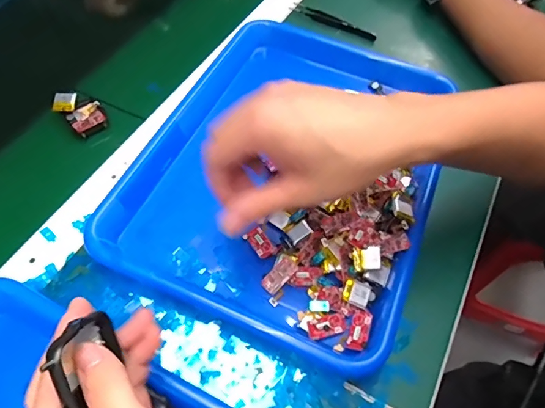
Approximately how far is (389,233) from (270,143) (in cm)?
15.3

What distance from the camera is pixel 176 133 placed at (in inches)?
15.60

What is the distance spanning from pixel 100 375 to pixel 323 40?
15.86 inches

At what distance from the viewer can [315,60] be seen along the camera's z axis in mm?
480

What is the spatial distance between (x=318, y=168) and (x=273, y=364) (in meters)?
0.158

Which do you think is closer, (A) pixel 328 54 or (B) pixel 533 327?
(A) pixel 328 54

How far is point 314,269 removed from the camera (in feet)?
1.135

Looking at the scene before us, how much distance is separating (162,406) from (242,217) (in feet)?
0.435

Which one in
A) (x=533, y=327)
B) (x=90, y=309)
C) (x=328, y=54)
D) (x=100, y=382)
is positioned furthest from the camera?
(x=533, y=327)

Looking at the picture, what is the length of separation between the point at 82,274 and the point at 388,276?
24.6 centimetres

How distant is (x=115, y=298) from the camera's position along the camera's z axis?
329 millimetres

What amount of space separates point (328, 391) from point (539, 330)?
827 mm

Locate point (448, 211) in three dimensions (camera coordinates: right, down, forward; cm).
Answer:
(18.4, 0.8, 44.0)

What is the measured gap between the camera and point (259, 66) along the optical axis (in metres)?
0.502

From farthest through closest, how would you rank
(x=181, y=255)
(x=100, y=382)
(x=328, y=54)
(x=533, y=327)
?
(x=533, y=327), (x=328, y=54), (x=181, y=255), (x=100, y=382)

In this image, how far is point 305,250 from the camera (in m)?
0.349

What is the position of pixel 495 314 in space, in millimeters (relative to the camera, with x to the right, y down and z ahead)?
(501, 247, 947)

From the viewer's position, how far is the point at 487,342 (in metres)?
1.061

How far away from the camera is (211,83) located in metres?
0.430

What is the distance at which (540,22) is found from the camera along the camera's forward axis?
447mm

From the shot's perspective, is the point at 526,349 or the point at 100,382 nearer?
the point at 100,382

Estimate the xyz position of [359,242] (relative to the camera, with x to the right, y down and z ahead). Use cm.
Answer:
(6.8, 3.0, 33.0)
